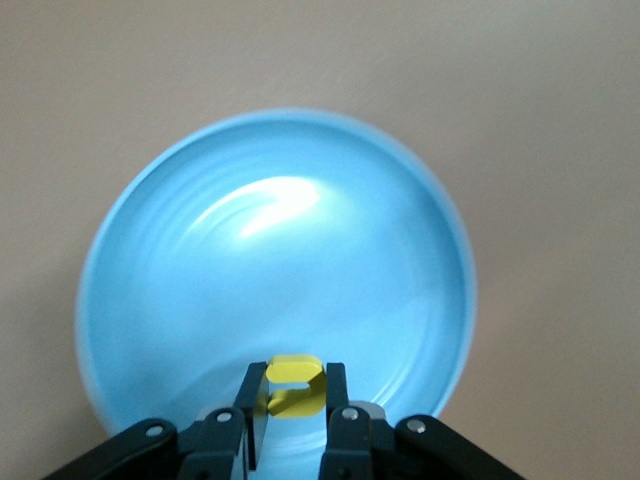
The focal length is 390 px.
(1) Pixel [121, 435] closer than pixel [35, 267]?
Solution: Yep.
